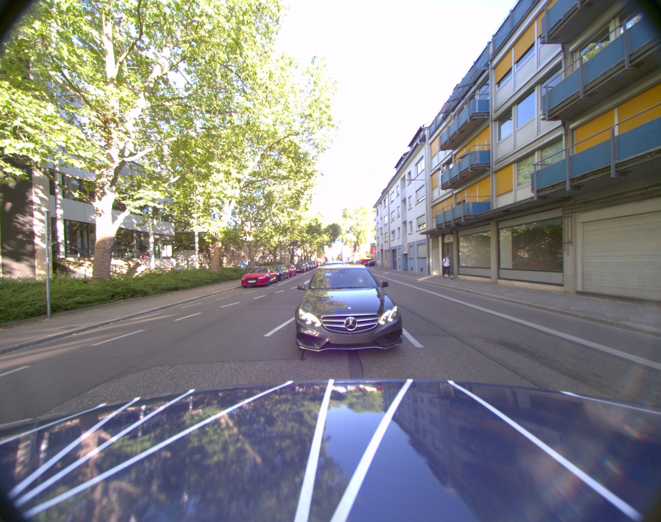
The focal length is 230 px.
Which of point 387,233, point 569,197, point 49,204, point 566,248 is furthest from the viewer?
point 387,233

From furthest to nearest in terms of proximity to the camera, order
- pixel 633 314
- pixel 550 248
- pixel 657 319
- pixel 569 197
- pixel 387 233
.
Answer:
pixel 387 233 > pixel 550 248 > pixel 569 197 > pixel 633 314 > pixel 657 319

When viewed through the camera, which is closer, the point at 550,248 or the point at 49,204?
the point at 49,204

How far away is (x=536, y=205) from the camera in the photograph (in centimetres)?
906

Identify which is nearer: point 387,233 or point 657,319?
point 657,319

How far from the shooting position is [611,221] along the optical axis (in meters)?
7.32

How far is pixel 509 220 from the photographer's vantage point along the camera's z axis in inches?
453

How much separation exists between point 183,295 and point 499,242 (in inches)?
677

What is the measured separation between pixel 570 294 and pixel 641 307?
6.45 feet

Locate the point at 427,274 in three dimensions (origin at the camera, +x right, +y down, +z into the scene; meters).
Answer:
(8.58, 1.02, 20.74)

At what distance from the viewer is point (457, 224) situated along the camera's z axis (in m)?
13.8

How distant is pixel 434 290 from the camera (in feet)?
41.5

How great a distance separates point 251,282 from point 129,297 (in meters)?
6.32

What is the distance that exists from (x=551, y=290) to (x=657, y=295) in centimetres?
310

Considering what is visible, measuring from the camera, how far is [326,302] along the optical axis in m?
4.34

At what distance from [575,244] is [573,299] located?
6.45 feet

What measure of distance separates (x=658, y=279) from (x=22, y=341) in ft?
53.5

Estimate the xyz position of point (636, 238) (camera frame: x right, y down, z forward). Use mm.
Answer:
(8814, -734, 6719)

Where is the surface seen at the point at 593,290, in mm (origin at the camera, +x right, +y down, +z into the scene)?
(8915, 925, 7903)

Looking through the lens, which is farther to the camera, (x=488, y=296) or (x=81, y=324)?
(x=488, y=296)

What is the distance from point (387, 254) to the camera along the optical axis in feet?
129

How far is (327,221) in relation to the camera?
53.8 metres

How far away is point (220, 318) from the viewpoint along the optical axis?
7.30 m
